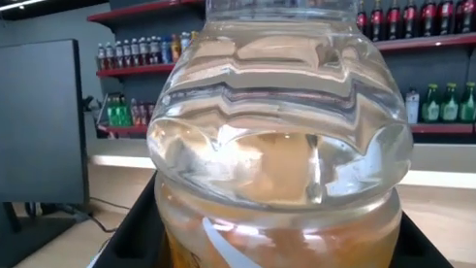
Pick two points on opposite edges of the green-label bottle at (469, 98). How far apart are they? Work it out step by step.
Physical size ≈ 19.3 cm
Opposite edges: (467, 121), (471, 82)
Size in pixels = √((471 - 467)² + (121 - 82)²) = 39 px
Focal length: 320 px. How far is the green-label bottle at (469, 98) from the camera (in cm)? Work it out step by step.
Depth = focal length · physical size / size in pixels = 320 · 19.3 / 39 = 158.4 cm
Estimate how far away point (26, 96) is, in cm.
58.1
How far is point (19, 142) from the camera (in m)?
0.597
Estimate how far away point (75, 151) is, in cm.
57.0
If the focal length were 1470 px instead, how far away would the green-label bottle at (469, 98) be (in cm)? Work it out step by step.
Depth = focal length · physical size / size in pixels = 1470 · 19.3 / 39 = 727.5 cm
